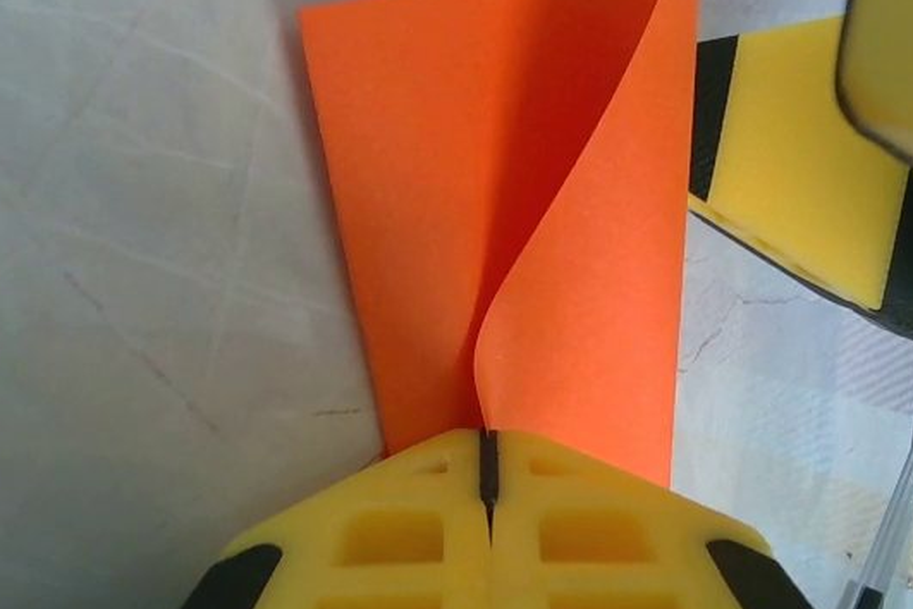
the orange paper at column 513, row 195 camera distance	89 mm.
fingers-to-orange paper at column 513, row 195 vertical offset, gripper frame	35 mm up.
left/right shift for the orange paper at column 513, row 195	3 mm to the right.
